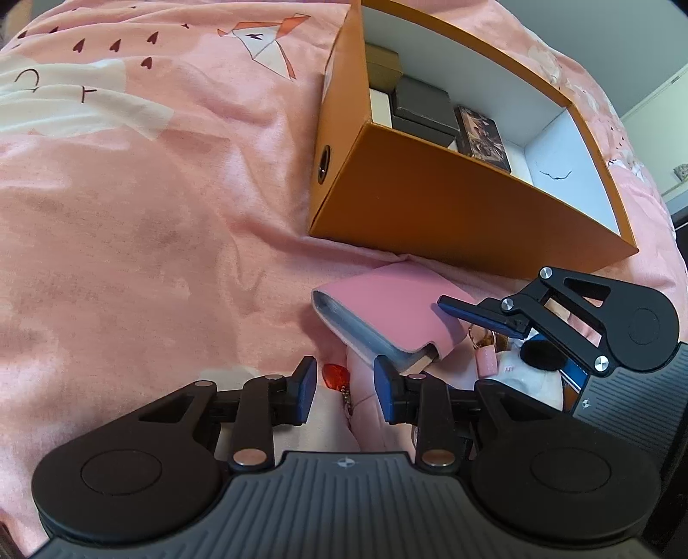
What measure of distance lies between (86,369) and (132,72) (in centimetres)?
22.7

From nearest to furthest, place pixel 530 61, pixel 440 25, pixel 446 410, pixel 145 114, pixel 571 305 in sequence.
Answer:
pixel 446 410, pixel 571 305, pixel 145 114, pixel 440 25, pixel 530 61

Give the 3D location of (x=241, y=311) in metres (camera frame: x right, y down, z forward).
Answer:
(-0.062, 0.014, 0.184)

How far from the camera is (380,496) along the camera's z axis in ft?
0.168

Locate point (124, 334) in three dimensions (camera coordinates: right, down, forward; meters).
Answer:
(-0.077, 0.016, 0.093)

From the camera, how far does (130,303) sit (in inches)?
4.02

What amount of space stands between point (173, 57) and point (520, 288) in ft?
1.267

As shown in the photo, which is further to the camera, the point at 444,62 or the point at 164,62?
the point at 444,62

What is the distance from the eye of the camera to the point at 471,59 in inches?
10.24

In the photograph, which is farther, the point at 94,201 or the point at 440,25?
the point at 440,25

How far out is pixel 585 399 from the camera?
0.344ft

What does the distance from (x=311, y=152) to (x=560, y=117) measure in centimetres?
33.4

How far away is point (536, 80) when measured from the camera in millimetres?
266

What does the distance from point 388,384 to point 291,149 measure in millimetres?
200

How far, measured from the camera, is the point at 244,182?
0.209 m

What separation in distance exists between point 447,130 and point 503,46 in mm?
340

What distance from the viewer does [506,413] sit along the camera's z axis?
0.080 meters

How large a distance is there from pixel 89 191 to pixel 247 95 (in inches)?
6.93

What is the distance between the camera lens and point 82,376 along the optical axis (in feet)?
0.229

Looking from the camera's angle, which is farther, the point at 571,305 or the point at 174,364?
the point at 571,305

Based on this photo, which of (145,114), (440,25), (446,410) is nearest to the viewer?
(446,410)

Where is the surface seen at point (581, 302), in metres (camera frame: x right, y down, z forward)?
(0.114, 0.007, 0.125)

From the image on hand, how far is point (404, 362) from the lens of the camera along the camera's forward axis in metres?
0.160
